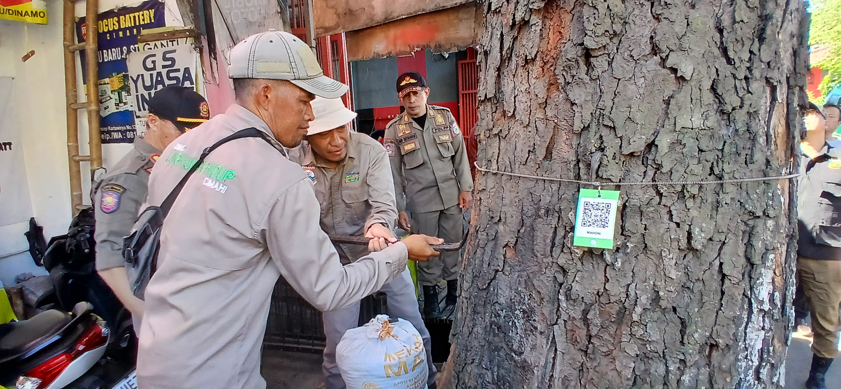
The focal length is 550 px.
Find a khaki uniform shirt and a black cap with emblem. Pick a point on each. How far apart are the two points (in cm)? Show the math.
Khaki uniform shirt: at (121, 202), depth: about 170.9 cm
Black cap with emblem: at (180, 107), depth: about 190.8 cm
Gap across the image: about 34.2 cm
Depth gap = 190.8 - 170.9 = 19.9 cm
Straight-line distance = sqrt(gap across the image^2 + depth gap^2) = sqrt(34.2^2 + 19.9^2) = 39.6 cm
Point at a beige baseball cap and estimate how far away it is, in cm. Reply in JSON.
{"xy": [282, 63], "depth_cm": 131.5}
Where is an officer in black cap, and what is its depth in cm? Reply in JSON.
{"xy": [429, 181], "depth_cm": 322.3}
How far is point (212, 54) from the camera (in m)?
3.237
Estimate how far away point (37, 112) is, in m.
3.790
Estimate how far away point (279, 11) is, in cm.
321.2
